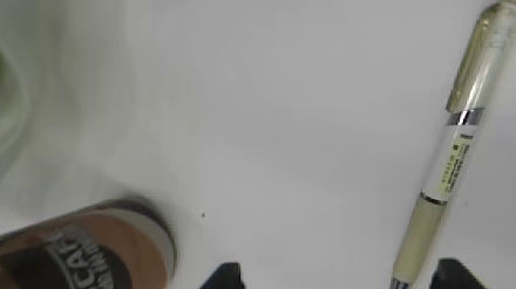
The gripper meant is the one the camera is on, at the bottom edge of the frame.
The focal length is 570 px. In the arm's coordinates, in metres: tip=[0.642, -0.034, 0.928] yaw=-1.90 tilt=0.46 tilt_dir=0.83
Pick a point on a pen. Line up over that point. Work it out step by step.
Pen: at (459, 137)
Going straight down, the gripper lands at: (452, 153)
Gap right in the picture ~ 0.002 m
Gap up in the picture ~ 0.006 m
Picture right, in the arm's axes = (cos(yaw), sin(yaw)) = (cos(-1.90), sin(-1.90)) = (-0.323, -0.946)
Picture up, in the arm's axes = (-sin(yaw), cos(yaw)) = (0.946, -0.323)
Move = gap right * picture right + gap up * picture up = 0.002 * (-0.323, -0.946) + 0.006 * (0.946, -0.323) = (0.005, -0.004) m
Goal = tip + move = (0.642, -0.034) + (0.005, -0.004) = (0.647, -0.038) m
Distance to move = sqrt(0.005**2 + (-0.004)**2) = 0.006 m
Lined up before moving (within 0.02 m)? 0.006 < 0.02, so yes
